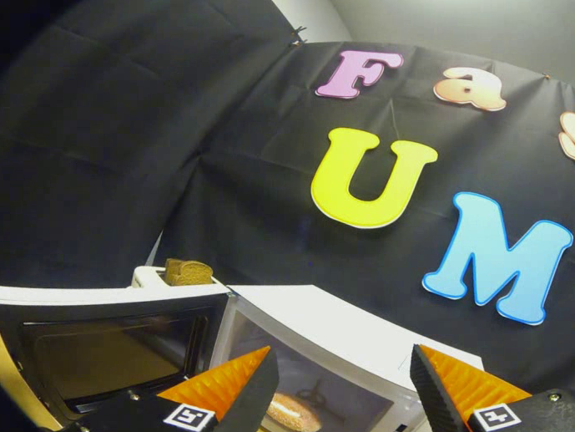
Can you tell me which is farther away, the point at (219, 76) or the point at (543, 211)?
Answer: the point at (219, 76)
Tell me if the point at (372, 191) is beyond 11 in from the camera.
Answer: yes
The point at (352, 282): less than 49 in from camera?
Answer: yes
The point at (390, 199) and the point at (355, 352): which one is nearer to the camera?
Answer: the point at (355, 352)
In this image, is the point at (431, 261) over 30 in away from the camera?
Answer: no
